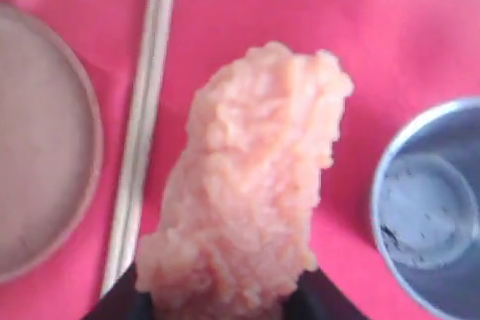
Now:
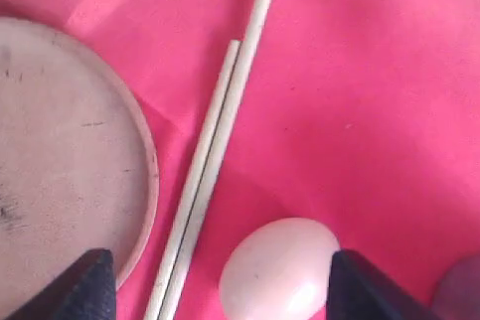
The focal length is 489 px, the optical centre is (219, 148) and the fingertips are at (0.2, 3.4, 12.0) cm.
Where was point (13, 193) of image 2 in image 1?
out of view
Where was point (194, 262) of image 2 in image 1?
[145, 197]
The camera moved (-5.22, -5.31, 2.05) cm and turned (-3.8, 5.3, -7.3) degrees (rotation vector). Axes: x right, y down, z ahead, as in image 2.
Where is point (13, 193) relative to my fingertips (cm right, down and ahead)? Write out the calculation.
Same point in image 1: out of view, so can't triangulate
Depth by eye ~ 23.3 cm
Right of the camera = (x - centre x) * depth / focal length = (13 - 219) * 23.3 / 489 = -9.8 cm
Down from the camera = (y - centre y) * depth / focal length = (193 - 148) * 23.3 / 489 = 2.1 cm
From the fingertips = (right, down, depth) - fingertips = (-9.8, 2.1, 23.3) - (0.2, 3.4, 12.0) = (-10.0, -1.3, 11.3) cm
Between the fingers? no
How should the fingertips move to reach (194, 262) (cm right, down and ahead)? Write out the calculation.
Same point in image 1: (145, 197)
Lens distortion: small
Corrected for the turn = (145, 197) rotated by (3.8, -5.3, 7.3) degrees = (95, 152)
Shift in y = 152 - 262 = -110 px
Pixels from centre = 152 - 148 = 4 px
Depth = (focal length * move down - pixels from centre * move ahead) / shift = (489 * (-5.31) - 4 * 2.05) / (-110) = (-2596.59 - 8.2) / (-110) = -2604.79 / (-110) = 23.7 cm
Right of the camera = (x - centre x) * depth / focal length = (194 - 219) * 23.7 / 489 = -1.2 cm
Down from the camera = (y - centre y) * depth / focal length = (262 - 148) * 23.7 / 489 = 5.5 cm
From the fingertips = (right, down, depth) - fingertips = (-1.2, 5.5, 23.7) - (0.2, 3.4, 12.0) = (-1.4, 2.1, 11.7) cm
Between the fingers? no
